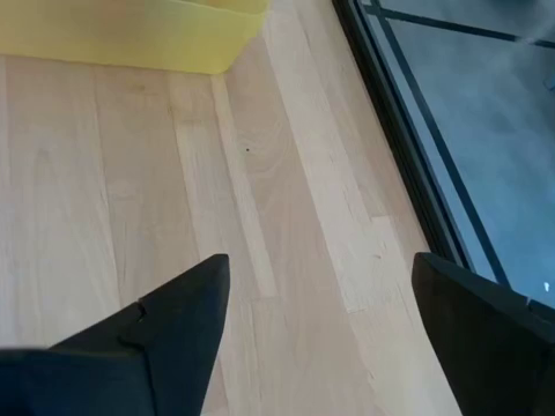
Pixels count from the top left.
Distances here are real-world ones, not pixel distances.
Between the spot at [93, 213] and the spot at [323, 306], the distance is 6.1 in.
Comparing how far the spot at [20, 232] and the spot at [430, 132] are from the camera, the farther is the spot at [430, 132].
From where the picture was taken, the spot at [339, 217] is about 11.4 in away.
The real-world distance between the spot at [20, 232] and the spot at [339, 217] is approximately 8.0 in.
